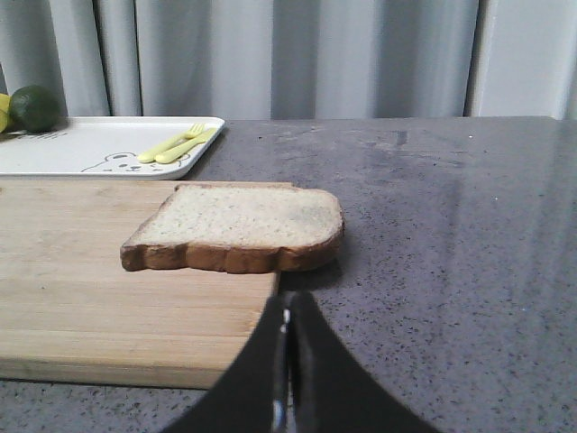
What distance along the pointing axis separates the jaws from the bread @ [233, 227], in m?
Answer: Roughly 0.179 m.
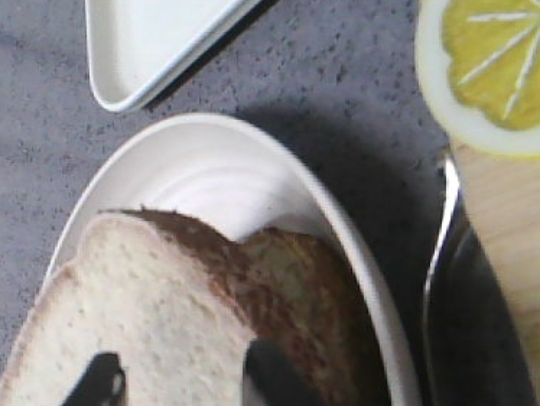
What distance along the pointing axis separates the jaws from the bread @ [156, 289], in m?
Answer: Roughly 0.055 m.
